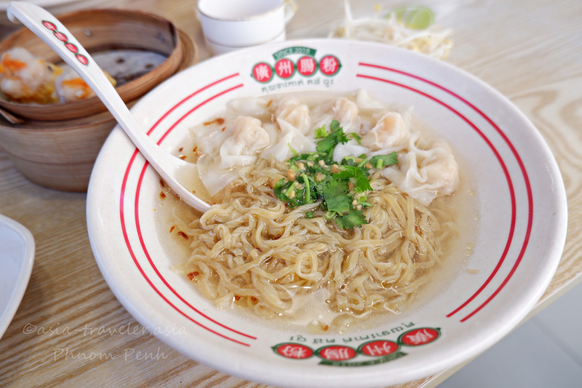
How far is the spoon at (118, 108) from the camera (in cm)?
21.3
